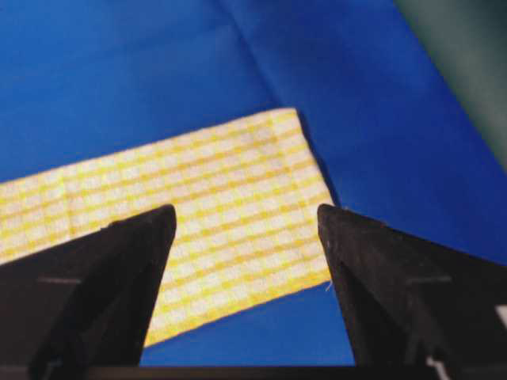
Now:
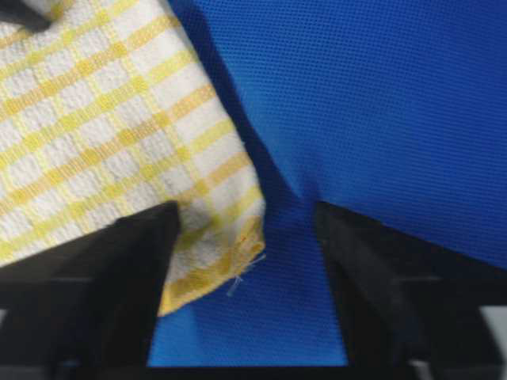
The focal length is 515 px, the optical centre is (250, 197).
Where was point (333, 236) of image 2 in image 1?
on the gripper
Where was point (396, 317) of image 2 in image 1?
on the gripper
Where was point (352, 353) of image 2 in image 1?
on the gripper
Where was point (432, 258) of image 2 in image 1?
on the gripper
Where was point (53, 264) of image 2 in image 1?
on the gripper
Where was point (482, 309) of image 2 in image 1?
on the gripper
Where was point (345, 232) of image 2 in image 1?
on the gripper
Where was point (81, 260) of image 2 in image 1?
on the gripper
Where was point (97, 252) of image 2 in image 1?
on the gripper
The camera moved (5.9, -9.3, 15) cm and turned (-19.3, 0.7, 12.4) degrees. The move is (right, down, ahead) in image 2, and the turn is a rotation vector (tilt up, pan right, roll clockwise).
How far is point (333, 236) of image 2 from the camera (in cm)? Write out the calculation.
Match in image 1: it moves with the camera, so can't triangulate
Estimated depth ≈ 13.8 cm
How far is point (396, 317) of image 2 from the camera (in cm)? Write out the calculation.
Match in image 1: it moves with the camera, so can't triangulate
Estimated depth ≈ 9.6 cm
